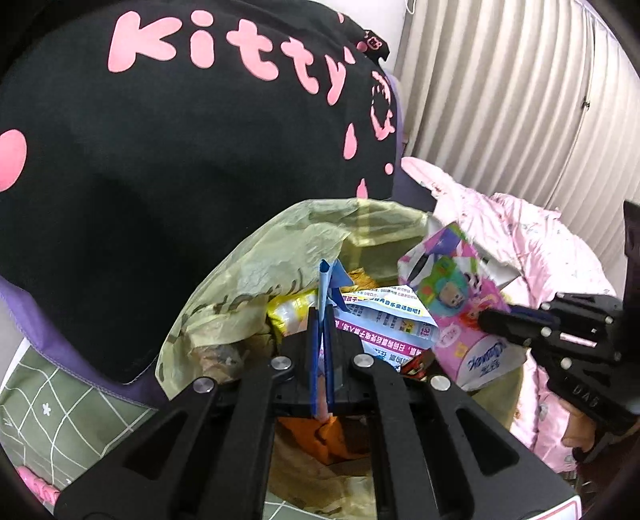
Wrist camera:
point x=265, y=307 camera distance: 16 centimeters
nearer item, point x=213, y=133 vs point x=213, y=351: point x=213, y=351
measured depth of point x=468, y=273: 14 centimeters
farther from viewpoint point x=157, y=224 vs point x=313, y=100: point x=313, y=100
